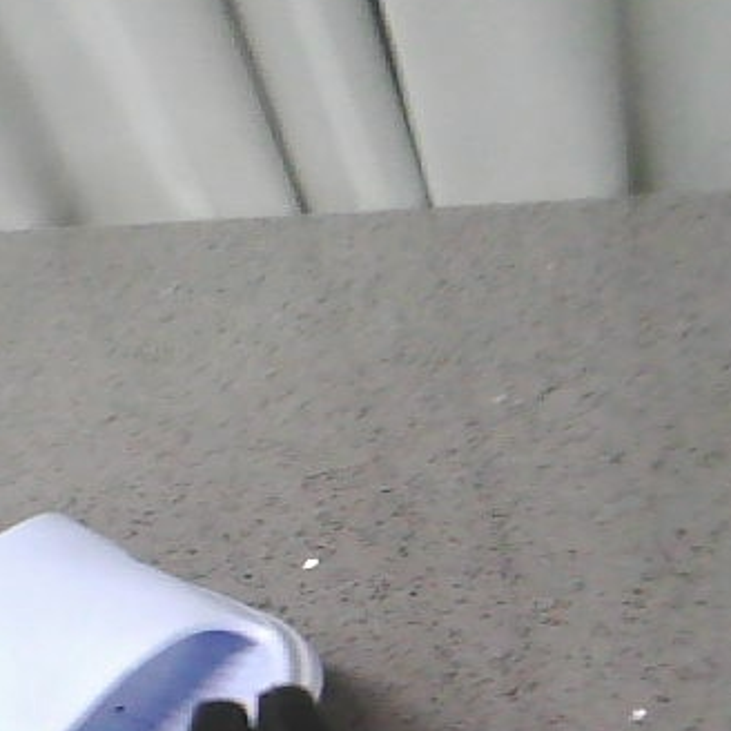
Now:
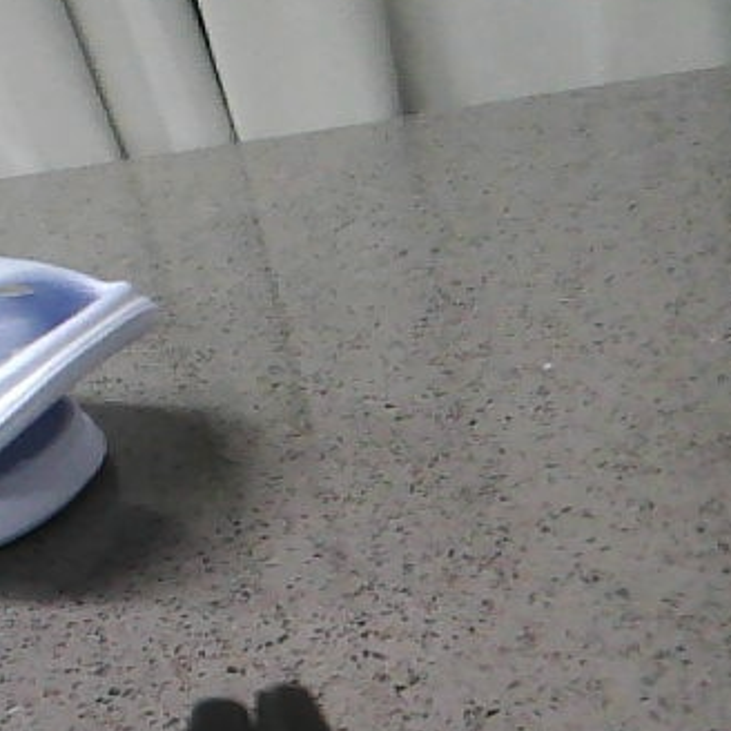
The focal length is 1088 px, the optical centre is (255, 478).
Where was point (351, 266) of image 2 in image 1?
[558, 463]
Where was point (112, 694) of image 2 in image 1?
out of view
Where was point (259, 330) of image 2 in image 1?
[445, 558]
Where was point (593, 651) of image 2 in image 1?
out of view
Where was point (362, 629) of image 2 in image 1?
out of view
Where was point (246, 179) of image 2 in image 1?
[438, 275]
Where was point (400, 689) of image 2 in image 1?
out of view
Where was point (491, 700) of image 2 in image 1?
out of view
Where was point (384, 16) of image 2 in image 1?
[616, 77]
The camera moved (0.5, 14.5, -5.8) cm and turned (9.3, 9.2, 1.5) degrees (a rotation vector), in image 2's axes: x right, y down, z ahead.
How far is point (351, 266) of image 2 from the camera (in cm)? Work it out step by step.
In image 1: (558, 463)
Lens distortion: small
Corrected for the turn = (558, 463) rotated by (-9.3, -9.2, -1.5) degrees = (380, 633)
Parallax in y = 633 - 266 = 367 px
Pixels from centre = 633 - 478 = 155 px
Depth = (focal length · move down - pixels from centre · move ahead) / parallax = (1088 · 14.5 - 155 · (-5.8)) / 367 = (15776 - (-899)) / 367 = 16675 / 367 = 45.4 cm
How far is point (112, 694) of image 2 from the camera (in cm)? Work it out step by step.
In image 1: out of view, so can't triangulate
Estimated depth ≈ 28.3 cm
